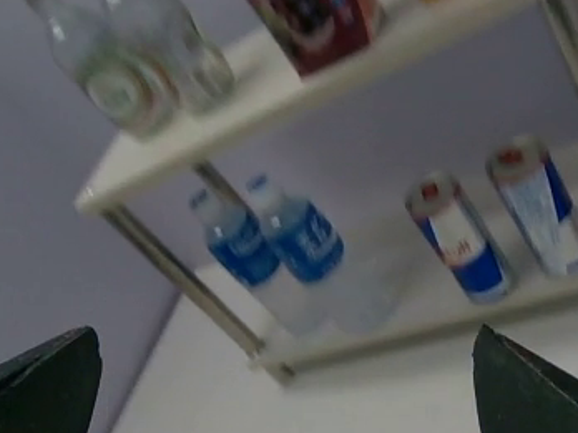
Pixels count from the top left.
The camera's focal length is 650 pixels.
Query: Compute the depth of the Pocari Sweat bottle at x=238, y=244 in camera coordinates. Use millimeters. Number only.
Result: 691
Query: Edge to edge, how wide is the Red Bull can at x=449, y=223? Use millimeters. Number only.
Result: 49
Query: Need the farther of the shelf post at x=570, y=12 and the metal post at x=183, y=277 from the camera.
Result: metal post
